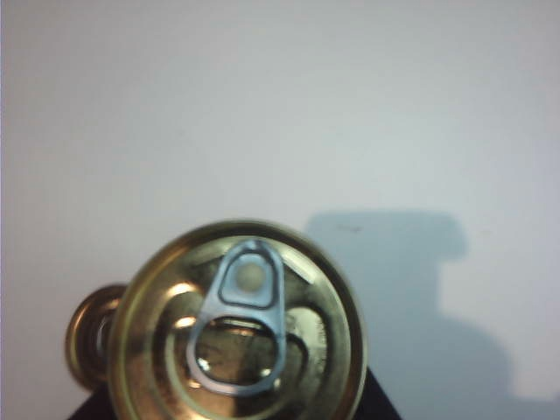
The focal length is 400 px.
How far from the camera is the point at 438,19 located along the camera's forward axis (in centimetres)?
25.8

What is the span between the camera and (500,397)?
0.598 ft

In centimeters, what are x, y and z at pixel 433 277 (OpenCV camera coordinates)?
(7.7, 3.6, 20.7)

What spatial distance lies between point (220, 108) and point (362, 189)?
119 millimetres

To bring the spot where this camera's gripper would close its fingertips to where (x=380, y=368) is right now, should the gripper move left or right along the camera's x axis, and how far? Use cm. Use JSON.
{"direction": "right", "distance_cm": 5.6}

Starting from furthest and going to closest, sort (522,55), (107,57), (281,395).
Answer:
(107,57)
(522,55)
(281,395)

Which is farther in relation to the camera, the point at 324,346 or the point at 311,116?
the point at 311,116

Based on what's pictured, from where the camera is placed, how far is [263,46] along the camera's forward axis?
11.39 inches

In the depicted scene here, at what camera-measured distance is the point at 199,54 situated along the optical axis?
304 mm

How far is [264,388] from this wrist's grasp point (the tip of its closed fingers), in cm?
1.5

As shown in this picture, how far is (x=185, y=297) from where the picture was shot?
0.088m

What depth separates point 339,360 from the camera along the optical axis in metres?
0.083

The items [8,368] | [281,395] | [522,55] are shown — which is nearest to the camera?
[281,395]

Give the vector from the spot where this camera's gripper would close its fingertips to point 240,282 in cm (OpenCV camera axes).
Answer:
(-0.1, -2.1, -0.8)

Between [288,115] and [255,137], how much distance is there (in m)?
0.026

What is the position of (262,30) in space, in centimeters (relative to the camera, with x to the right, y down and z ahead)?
(-1.6, -13.2, 29.5)

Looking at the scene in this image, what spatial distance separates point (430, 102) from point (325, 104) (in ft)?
0.208

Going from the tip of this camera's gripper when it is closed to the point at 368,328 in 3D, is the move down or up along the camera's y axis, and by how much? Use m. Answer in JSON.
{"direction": "down", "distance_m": 0.025}

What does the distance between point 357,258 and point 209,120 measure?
143 millimetres

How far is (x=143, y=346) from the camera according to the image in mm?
85

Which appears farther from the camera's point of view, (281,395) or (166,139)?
(166,139)

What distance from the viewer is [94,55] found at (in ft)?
1.102

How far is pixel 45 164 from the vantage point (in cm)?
30.9

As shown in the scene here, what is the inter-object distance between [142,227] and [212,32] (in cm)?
15.9

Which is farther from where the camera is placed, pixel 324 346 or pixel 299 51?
pixel 299 51

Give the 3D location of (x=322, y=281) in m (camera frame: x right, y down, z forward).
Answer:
(0.008, 0.016, 0.087)
